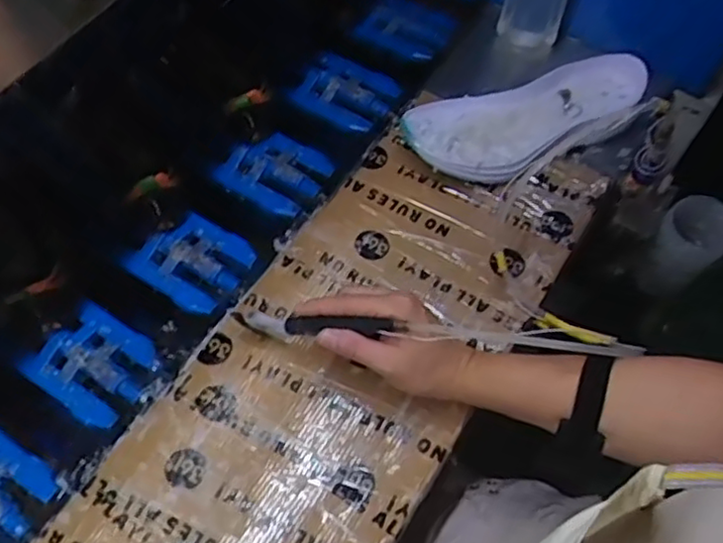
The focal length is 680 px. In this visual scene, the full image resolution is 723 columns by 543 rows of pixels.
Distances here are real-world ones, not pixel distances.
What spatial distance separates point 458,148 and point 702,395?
335 mm

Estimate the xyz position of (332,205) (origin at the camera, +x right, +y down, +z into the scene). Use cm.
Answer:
(-3.0, -6.8, 70.6)

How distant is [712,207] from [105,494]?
2.335ft

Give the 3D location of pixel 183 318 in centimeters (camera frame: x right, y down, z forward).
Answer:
(-17.9, 4.7, 68.4)

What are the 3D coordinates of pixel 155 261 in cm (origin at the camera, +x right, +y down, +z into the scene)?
(-22.0, -1.1, 72.6)

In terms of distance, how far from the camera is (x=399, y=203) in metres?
0.709

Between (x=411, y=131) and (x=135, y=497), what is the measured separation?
43.3 cm

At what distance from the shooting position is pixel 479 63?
0.866 m

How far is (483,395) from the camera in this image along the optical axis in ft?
1.831

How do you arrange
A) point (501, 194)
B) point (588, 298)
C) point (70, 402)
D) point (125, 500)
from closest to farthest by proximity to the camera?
point (125, 500), point (70, 402), point (501, 194), point (588, 298)

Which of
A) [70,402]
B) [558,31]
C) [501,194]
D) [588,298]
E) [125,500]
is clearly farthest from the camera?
[588,298]

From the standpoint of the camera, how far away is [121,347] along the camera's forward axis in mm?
669

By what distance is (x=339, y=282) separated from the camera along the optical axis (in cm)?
65.6

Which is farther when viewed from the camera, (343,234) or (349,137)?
(349,137)

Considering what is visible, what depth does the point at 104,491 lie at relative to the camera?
557mm

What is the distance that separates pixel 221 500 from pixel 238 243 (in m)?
0.275

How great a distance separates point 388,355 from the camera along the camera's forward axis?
0.554m

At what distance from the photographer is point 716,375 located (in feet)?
1.684

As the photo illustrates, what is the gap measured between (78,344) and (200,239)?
0.162 metres

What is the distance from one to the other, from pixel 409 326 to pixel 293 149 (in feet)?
1.100

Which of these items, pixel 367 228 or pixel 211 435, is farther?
pixel 367 228

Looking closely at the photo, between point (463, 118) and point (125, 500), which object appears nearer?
point (125, 500)

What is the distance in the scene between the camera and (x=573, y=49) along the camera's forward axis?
2.796 feet
